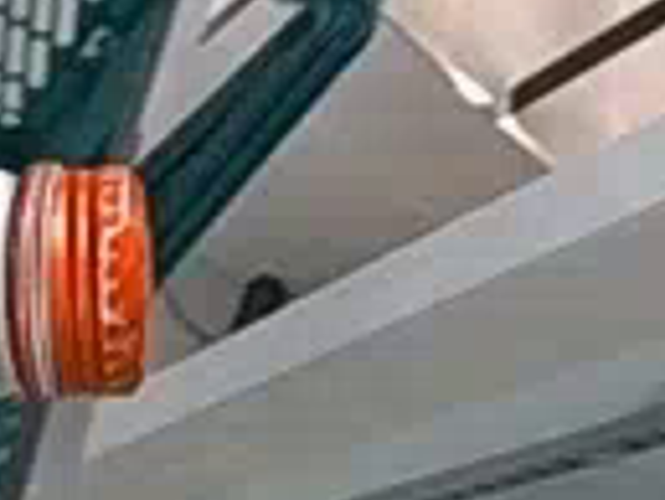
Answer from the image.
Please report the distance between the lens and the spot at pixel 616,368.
Roughly 37.3 cm.
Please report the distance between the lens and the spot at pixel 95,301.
Roughly 15.1 cm.
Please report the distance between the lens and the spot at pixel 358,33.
Roughly 22.3 cm.
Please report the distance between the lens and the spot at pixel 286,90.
Roughly 24.4 cm.
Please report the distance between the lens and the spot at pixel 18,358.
Roughly 15.0 cm.
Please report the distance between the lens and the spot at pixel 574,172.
Roughly 35.1 cm.
